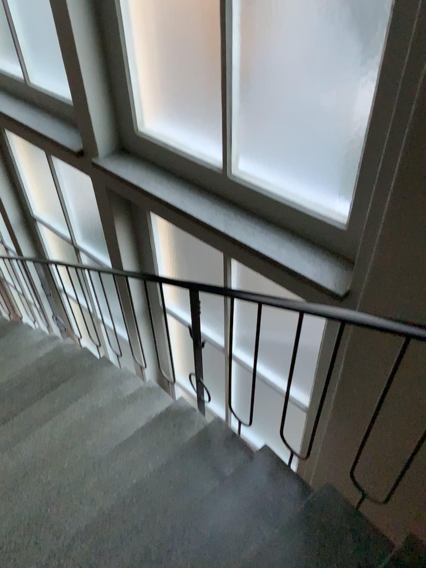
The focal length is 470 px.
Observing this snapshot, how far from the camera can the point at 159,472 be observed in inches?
85.7

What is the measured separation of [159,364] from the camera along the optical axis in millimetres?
2924

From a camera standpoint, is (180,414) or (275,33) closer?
(275,33)

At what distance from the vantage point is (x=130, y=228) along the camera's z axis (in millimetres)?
2834

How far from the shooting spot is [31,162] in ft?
11.6

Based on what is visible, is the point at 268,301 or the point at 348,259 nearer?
the point at 268,301

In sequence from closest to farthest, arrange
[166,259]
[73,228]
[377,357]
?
[377,357] < [166,259] < [73,228]

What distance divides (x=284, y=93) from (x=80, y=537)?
6.46 ft

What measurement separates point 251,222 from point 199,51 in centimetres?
72

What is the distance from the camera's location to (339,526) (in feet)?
5.42

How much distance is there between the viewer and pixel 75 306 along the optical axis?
370cm

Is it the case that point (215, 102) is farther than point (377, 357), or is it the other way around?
point (215, 102)

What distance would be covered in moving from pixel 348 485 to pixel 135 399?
1.34 m

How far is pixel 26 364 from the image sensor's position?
4031mm

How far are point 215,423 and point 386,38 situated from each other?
1.86 metres

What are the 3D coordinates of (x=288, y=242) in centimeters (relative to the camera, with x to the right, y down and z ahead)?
(32, -15, 197)

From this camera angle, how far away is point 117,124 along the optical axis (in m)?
2.46

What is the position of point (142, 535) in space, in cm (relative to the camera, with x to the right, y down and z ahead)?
(-28, 103, 189)

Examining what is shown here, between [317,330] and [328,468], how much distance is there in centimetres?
66

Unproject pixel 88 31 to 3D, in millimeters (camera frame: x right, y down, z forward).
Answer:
(-554, -1108, 2113)

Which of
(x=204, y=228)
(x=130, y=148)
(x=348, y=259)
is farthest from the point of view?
(x=130, y=148)

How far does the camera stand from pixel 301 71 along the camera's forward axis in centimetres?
157

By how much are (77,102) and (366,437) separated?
2.02 meters
